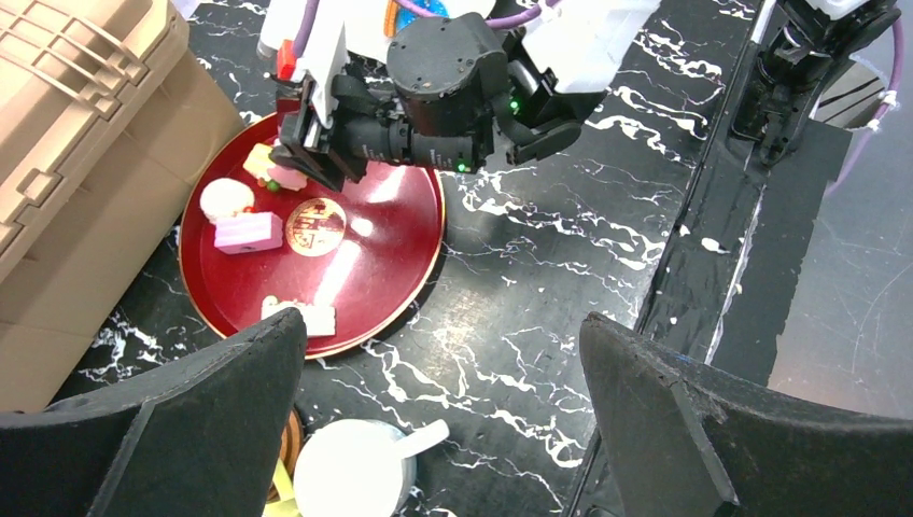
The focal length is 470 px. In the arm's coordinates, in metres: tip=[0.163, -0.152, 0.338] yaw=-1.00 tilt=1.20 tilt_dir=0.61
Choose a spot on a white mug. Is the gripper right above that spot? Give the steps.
White mug: at (356, 458)
Where the gripper would land: (475, 386)
Error right in the picture: about -0.091 m
Error up in the picture: about -0.060 m
Picture right, in the arm's axes = (cos(yaw), sin(yaw)) = (cos(-1.00), sin(-1.00)) = (0.540, -0.841)
Picture up, in the arm's axes = (-sin(yaw), cos(yaw)) = (0.841, 0.540)
Move = error right * picture right + error up * picture up = -0.091 * (0.540, -0.841) + (-0.060) * (0.841, 0.540) = (-0.100, 0.044) m
Goal = tip + move = (0.163, -0.152) + (-0.100, 0.044) = (0.063, -0.108) m
Length of the move = sqrt((-0.100)^2 + 0.044^2) = 0.109 m
Lined up (within 0.02 m)? 0.109 >= 0.02, so no
